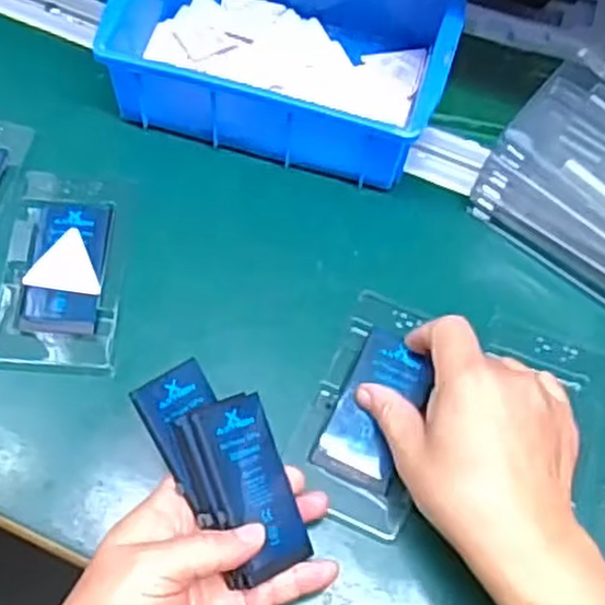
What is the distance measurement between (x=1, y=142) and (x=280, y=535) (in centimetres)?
30.3

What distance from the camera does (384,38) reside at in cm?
54.9

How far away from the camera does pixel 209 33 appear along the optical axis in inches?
20.70

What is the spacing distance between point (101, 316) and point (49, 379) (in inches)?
1.83

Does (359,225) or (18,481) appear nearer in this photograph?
(18,481)

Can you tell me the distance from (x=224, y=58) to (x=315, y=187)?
0.101 m

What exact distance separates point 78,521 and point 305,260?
198mm

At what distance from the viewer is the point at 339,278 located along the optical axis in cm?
48.0

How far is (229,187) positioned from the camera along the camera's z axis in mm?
506

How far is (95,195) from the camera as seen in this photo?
0.493m

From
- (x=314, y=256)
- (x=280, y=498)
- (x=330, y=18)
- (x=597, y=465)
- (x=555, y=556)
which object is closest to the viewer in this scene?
(x=555, y=556)

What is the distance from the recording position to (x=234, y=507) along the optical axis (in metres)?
0.374

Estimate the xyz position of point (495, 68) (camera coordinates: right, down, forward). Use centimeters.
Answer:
(13.2, -16.1, 57.8)

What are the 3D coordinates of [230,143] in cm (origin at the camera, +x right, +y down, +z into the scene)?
(-4.5, -9.9, 50.8)

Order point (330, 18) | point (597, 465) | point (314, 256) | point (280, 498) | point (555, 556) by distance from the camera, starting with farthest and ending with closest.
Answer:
point (330, 18) → point (314, 256) → point (597, 465) → point (280, 498) → point (555, 556)

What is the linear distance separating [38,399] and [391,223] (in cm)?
23.2

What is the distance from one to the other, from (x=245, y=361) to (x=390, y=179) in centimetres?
14.4

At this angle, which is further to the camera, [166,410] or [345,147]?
[345,147]

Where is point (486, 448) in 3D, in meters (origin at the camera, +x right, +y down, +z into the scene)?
(0.081, 0.065, 0.361)

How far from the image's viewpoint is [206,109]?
0.486 metres

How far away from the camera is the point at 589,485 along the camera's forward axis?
0.438 metres

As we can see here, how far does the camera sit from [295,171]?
513mm

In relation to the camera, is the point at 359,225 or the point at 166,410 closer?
the point at 166,410
